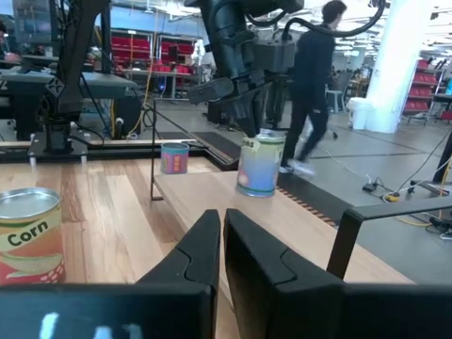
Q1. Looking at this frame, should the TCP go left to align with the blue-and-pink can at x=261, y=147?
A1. no

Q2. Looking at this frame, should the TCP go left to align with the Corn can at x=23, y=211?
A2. yes

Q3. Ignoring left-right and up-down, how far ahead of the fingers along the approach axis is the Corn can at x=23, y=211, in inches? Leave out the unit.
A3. 6.8

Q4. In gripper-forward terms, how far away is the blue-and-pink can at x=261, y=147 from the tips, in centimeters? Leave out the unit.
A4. 36.7

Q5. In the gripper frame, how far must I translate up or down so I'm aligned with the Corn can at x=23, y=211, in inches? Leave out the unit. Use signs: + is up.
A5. -3.4

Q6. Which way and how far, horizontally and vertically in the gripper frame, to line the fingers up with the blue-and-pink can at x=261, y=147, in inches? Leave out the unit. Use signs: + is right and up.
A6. [3.8, -3.0]

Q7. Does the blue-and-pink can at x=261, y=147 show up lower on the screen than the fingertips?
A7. no

